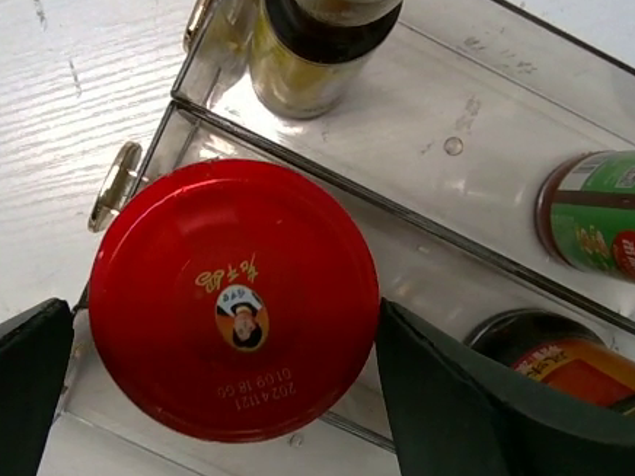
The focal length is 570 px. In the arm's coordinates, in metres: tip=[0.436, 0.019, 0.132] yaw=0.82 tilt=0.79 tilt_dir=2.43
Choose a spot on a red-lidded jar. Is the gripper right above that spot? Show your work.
Red-lidded jar: at (235, 300)
Going straight down, the gripper lands at: (222, 315)
Error right in the image: about 0.005 m
Error up in the image: about 0.008 m
Image right, in the arm's axes = (cos(yaw), sin(yaw)) = (cos(0.82), sin(0.82)) = (0.682, 0.731)
Image up, in the arm's axes = (-sin(yaw), cos(yaw)) = (-0.731, 0.682)
Move = error right * image right + error up * image up = 0.005 * (0.682, 0.731) + 0.008 * (-0.731, 0.682) = (-0.002, 0.009) m
Target = tip + move = (0.436, 0.019) + (-0.002, 0.009) = (0.434, 0.028) m
Distance to move = sqrt((-0.002)^2 + 0.009^2) = 0.009 m
Lined up (within 0.02 m)? 0.009 < 0.02, so yes
